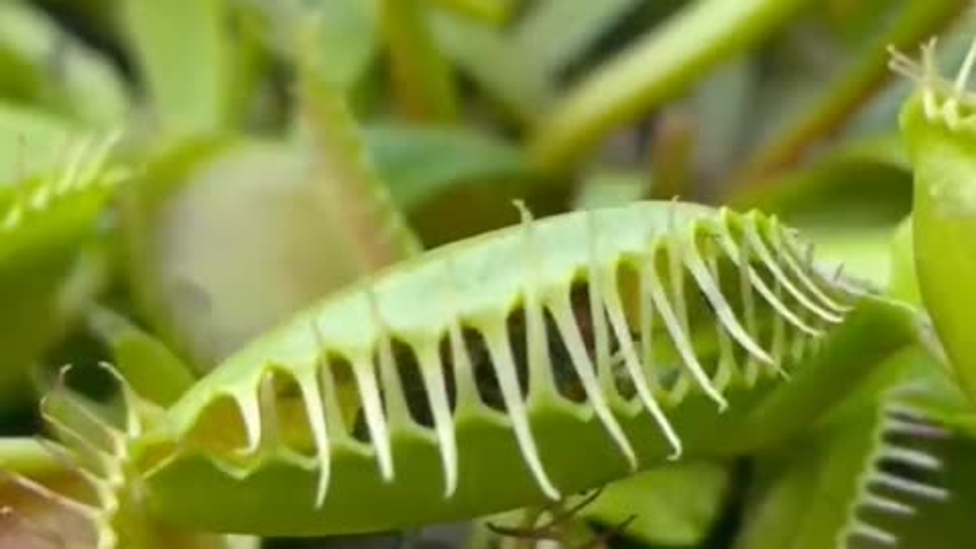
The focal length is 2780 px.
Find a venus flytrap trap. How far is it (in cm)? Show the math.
Position in the image: (499, 375)
Edges: (145, 478), (859, 295)
Span in the image = √((859 − 145)² + (478 − 295)²) = 737 px
Actual span ≈ 2.5 cm
Depth = focal length × actual span ÷ span in the image = 2780 × 2.5 ÷ 737 = 9.4 cm
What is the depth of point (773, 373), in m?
0.098
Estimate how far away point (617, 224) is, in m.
0.096
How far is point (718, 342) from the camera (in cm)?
9.7
